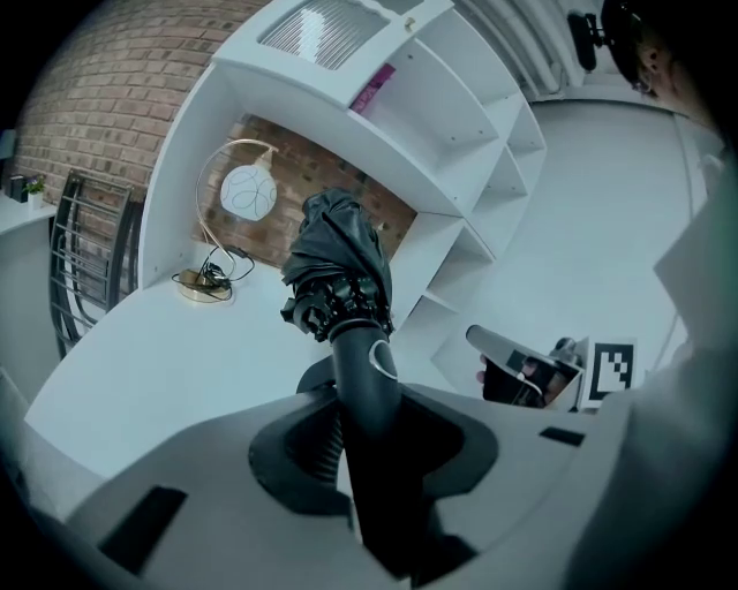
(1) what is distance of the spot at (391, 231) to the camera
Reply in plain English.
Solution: The spot at (391, 231) appears at a camera distance of 0.737m.
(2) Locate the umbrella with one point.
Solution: (338, 259)
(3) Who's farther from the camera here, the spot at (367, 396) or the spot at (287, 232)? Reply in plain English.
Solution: Given the spot at (367, 396) and the spot at (287, 232), the farther one from the lens is the spot at (287, 232).
